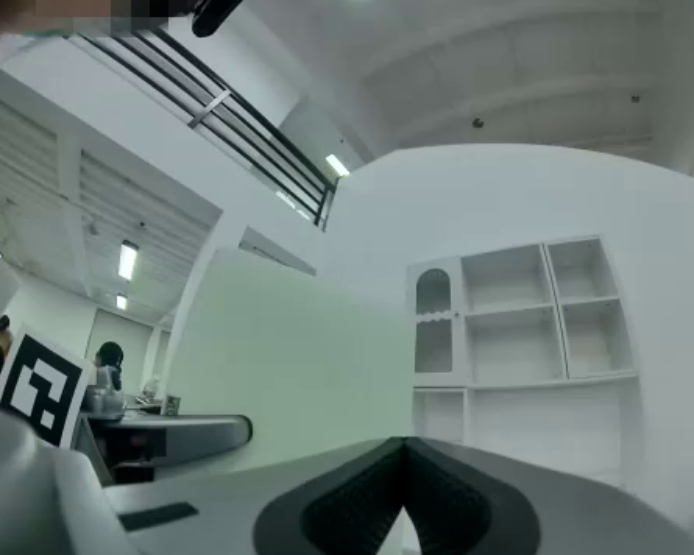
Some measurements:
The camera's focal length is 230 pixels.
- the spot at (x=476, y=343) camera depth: 1.04m.
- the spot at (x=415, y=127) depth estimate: 3.78m.
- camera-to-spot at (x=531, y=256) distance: 0.93m.
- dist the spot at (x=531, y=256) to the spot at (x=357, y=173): 2.21m.
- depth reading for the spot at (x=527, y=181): 1.28m.
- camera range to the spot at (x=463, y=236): 1.40m.
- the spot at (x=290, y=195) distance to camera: 2.47m.
